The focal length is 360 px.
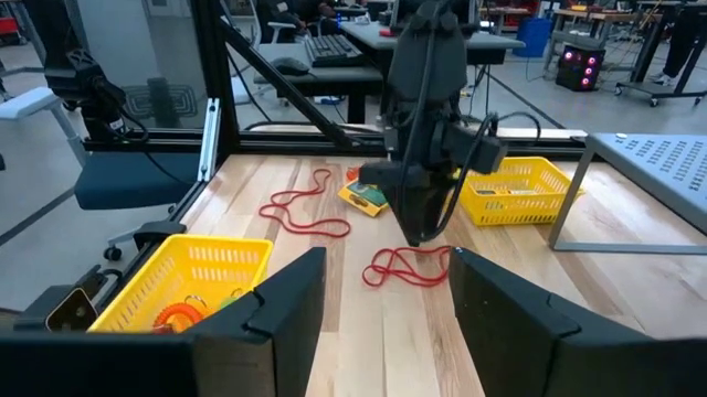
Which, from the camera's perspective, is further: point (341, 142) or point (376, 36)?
point (376, 36)

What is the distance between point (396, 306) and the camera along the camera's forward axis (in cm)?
37.4

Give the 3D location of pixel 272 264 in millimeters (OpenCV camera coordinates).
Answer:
(-97, 77, 426)

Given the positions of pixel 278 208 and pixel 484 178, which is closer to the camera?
pixel 278 208

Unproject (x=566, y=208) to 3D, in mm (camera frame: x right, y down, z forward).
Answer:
(253, 11, 424)

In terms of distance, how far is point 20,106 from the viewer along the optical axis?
110.3 cm

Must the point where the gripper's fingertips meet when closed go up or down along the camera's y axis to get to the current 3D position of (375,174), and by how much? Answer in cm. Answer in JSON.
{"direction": "up", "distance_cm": 4.2}

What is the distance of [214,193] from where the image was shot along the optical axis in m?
0.562

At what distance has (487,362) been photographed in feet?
0.266

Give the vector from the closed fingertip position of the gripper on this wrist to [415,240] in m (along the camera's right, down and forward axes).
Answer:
(0.058, 0.027, 0.286)

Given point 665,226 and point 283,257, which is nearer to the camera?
point 283,257

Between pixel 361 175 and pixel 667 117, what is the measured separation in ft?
14.492

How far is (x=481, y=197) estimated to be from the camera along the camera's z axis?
0.468 metres

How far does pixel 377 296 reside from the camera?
15.17 inches

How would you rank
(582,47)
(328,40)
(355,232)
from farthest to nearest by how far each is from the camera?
(582,47) → (328,40) → (355,232)

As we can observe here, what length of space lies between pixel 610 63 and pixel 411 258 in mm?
5457

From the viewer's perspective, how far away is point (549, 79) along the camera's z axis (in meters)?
4.638

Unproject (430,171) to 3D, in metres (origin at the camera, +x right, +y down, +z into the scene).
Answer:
(0.075, -0.028, 0.352)

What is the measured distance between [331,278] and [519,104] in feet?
12.736

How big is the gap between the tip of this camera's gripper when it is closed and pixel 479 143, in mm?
255

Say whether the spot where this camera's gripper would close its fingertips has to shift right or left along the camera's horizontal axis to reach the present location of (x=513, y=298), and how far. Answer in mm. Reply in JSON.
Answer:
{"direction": "right", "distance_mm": 21}

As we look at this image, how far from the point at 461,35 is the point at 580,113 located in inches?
156.07

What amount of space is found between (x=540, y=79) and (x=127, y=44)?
4.730 m

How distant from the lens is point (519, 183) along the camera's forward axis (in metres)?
0.578

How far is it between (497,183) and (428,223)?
0.253m

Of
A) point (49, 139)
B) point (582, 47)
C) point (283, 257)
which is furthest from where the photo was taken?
point (582, 47)

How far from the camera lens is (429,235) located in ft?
1.235
